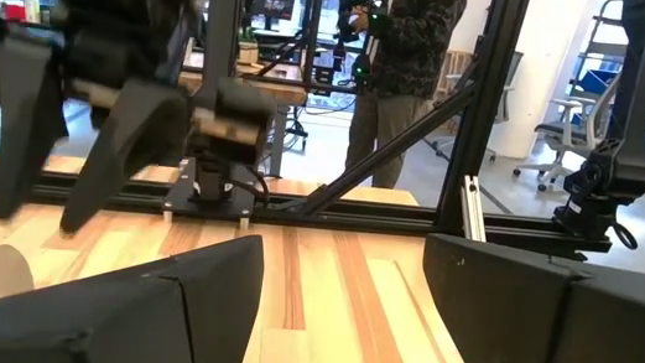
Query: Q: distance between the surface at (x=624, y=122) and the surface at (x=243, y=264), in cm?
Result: around 70.8 cm
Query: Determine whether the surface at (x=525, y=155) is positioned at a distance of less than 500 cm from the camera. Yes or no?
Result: yes
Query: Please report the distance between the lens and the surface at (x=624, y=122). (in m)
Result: around 0.607 m
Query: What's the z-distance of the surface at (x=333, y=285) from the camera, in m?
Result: around 0.472 m
